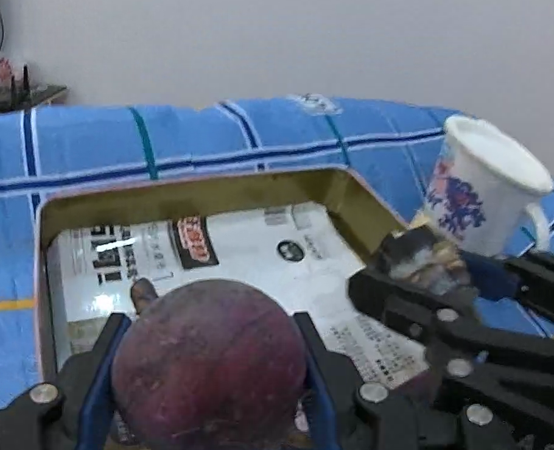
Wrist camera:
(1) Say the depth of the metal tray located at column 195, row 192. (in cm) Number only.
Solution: 21.7
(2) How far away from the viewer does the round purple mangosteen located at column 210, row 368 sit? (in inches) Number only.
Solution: 2.9
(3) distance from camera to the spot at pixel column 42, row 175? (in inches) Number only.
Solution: 7.8
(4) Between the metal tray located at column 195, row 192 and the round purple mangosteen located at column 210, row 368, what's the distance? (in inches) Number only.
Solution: 6.1
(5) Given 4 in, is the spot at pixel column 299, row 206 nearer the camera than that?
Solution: no
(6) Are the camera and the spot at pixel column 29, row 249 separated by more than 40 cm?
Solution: no
